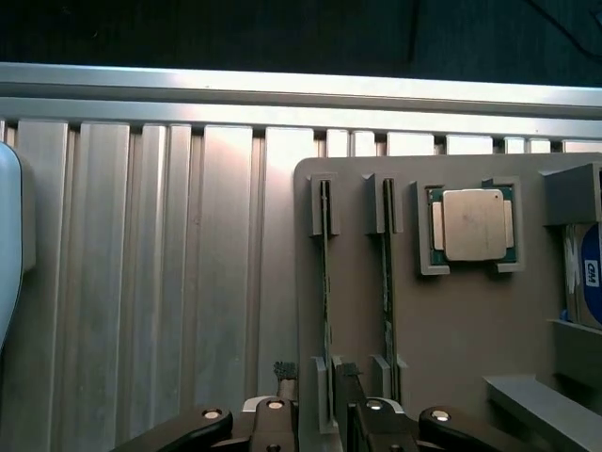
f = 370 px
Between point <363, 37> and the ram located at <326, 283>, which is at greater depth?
Point <363, 37>
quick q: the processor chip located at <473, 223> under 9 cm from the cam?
Nope
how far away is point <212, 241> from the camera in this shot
About 23.6 cm
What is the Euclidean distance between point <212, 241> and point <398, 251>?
About 11.8 cm
